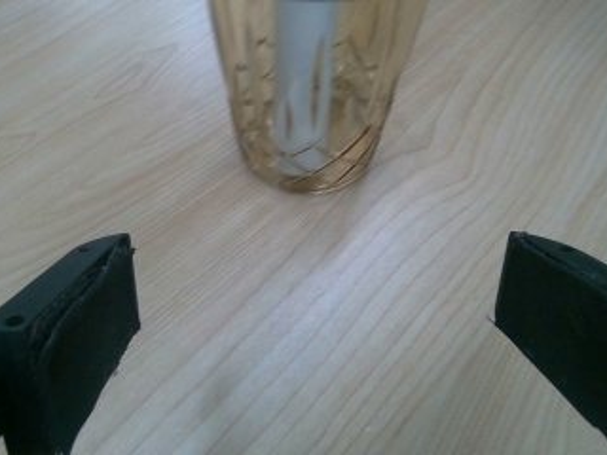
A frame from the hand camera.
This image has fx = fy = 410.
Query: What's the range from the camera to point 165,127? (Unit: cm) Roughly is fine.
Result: Close to 22 centimetres.
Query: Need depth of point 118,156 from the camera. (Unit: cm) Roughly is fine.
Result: 21 centimetres, roughly.
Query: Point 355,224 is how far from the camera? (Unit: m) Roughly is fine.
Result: About 0.19 metres.
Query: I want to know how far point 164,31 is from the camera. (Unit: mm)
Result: I'd estimate 255 millimetres.
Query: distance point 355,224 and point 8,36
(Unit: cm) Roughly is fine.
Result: Around 25 centimetres.
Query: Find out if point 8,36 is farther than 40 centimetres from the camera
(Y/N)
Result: N
